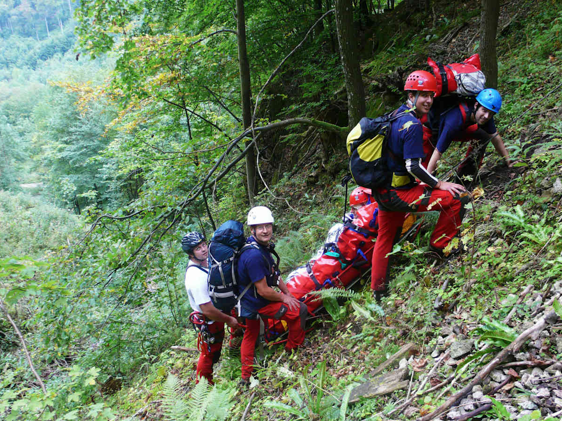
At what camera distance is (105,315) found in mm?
7768

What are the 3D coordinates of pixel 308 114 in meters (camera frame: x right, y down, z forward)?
(0.73, -2.47, 9.76)

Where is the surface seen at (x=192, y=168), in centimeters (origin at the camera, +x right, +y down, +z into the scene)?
(-182, -88, 805)

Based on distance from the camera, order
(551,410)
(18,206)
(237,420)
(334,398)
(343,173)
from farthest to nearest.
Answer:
(18,206), (343,173), (237,420), (334,398), (551,410)

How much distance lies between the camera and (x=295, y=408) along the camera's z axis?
3.33m

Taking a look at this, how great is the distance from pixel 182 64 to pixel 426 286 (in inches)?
328

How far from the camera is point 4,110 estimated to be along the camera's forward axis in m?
67.8

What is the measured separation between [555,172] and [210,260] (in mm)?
4152

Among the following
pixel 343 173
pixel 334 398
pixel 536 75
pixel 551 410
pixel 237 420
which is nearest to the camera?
pixel 551 410

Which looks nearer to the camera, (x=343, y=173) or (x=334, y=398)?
(x=334, y=398)

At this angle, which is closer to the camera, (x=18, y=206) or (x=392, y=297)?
(x=392, y=297)

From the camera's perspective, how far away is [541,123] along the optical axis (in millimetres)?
4982

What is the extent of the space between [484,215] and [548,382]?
2229 mm

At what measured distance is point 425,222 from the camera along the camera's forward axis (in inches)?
190

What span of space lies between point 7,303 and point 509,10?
10606 mm

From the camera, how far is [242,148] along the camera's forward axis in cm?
993

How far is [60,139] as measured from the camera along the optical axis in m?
37.1

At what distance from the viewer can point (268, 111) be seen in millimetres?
12003

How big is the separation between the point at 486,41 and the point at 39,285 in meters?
6.47

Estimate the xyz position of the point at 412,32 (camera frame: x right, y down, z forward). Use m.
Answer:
(3.47, -4.68, 9.82)

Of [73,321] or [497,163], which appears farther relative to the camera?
[73,321]

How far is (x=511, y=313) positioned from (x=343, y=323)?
2516 mm

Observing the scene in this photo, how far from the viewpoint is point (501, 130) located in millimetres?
5481
